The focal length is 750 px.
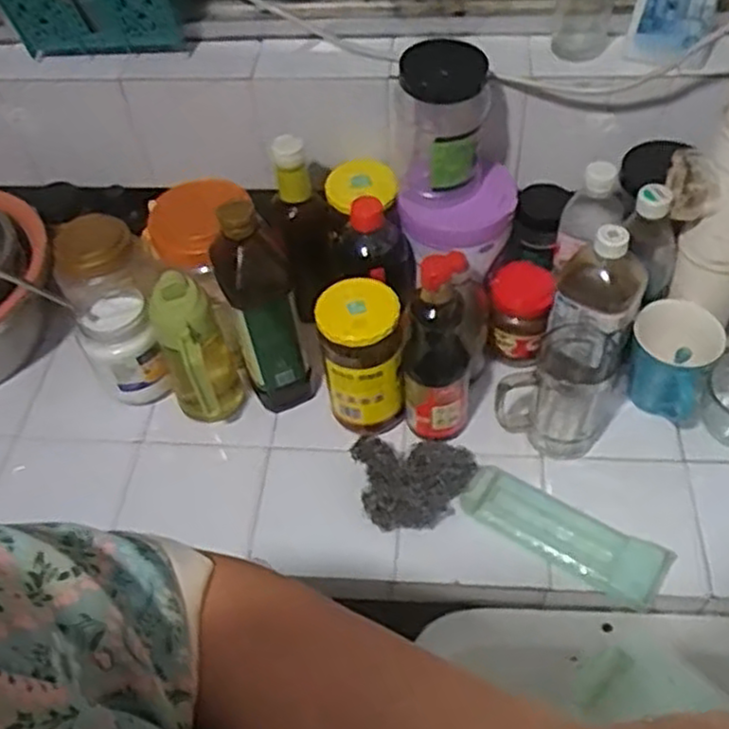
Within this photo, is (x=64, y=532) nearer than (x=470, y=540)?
Yes

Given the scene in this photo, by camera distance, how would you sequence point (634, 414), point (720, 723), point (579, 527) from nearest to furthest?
point (720, 723) → point (579, 527) → point (634, 414)

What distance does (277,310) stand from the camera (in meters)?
0.764

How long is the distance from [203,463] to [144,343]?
0.153 meters

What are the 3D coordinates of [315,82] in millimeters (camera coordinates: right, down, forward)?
(-54, -313, 836)

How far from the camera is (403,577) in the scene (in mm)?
754

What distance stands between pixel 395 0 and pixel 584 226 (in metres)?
0.322

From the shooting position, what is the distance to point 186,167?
0.913 metres

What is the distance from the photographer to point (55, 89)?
0.850 metres

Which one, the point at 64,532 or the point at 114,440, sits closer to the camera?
the point at 64,532

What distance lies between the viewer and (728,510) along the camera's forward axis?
3.076 feet

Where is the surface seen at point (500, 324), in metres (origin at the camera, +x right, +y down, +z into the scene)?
(0.152, -0.045, 0.842)

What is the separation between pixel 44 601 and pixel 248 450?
562mm

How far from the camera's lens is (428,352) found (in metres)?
0.706

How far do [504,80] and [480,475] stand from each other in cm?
41.5

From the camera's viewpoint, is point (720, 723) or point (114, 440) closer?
point (720, 723)

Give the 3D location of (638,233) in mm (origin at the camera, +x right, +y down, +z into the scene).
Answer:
(280, -134, 769)

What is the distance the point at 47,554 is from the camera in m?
0.301

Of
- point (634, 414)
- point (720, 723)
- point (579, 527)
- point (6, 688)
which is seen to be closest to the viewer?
point (6, 688)

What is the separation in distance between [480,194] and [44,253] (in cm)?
51.1

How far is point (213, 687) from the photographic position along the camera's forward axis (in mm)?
331

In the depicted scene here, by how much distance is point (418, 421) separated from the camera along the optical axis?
2.681 feet

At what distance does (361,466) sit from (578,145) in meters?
0.429
